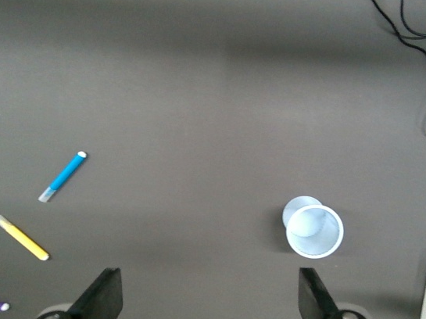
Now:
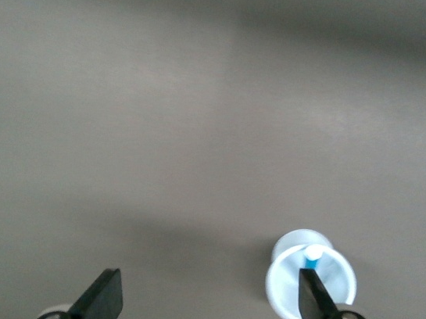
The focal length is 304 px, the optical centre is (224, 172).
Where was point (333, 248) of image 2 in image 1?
[322, 205]
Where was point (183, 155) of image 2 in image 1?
[203, 160]
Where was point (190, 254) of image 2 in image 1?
[222, 231]
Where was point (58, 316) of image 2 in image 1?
on the gripper
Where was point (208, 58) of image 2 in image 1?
[208, 83]
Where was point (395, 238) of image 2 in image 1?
[363, 190]
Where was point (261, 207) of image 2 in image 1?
[267, 187]
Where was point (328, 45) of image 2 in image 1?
[296, 61]
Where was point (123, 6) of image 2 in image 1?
[133, 52]
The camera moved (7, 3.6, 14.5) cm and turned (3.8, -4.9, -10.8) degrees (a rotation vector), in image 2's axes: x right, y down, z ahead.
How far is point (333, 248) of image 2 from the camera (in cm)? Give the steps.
Match in image 1: (322, 205)
Lens distortion: small
With the camera's turn undone = (322, 205) rotated by (-3.8, 4.9, 10.8) degrees = (342, 248)
Disparity in x = 342 − 333 = 9 px, too small to triangulate
Depth by eye ≈ 40.9 cm
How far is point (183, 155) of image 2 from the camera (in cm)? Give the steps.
Match in image 1: (203, 160)
Lens distortion: small
With the camera's turn undone = (203, 160) rotated by (-3.8, 4.9, 10.8) degrees = (230, 179)
Disparity in x = 230 − 183 = 47 px
Pixels from centre = 230 − 224 = 6 px
Depth = (focal length × move right − pixels from centre × move ahead) / disparity = (304 × 7 − 6 × 14.5) / 47 = (2128 − 87) / 47 = 2041 / 47 = 43.4 cm
